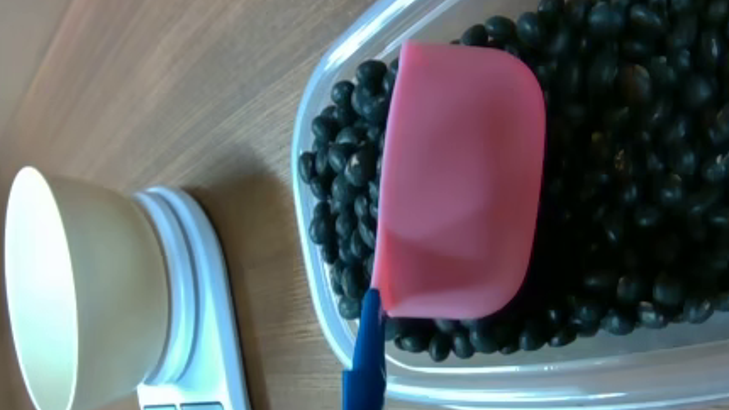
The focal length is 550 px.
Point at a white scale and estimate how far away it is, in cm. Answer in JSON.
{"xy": [192, 393], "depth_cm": 38.1}
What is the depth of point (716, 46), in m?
0.132
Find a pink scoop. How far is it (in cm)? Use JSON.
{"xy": [463, 153], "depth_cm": 12.7}
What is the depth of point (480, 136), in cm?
12.7
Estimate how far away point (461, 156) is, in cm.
12.7
